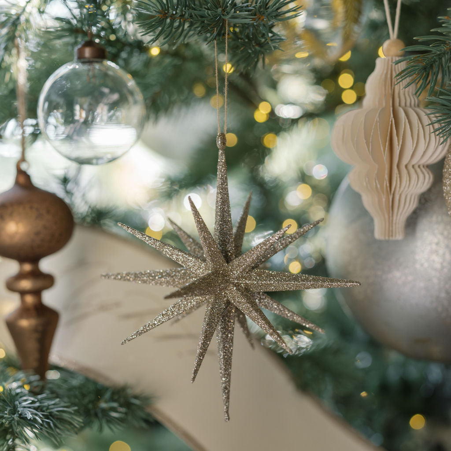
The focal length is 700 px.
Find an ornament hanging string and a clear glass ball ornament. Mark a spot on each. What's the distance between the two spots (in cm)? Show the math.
Ornament hanging string: at (21, 94), depth ≈ 40.1 cm
Clear glass ball ornament: at (90, 111), depth ≈ 37.1 cm
Difference across the image ≈ 4.8 cm
Depth difference = 40.1 - 37.1 = 3.0 cm
Distance = √(difference across the image² + depth difference²) = √(4.8² + 3.0²) = 5.7 cm
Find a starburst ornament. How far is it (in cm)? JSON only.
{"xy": [224, 280], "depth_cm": 33.2}
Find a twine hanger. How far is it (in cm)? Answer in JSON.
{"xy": [220, 133], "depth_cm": 35.1}
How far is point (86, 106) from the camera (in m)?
0.371
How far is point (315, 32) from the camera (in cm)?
43.7
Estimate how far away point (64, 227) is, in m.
0.405
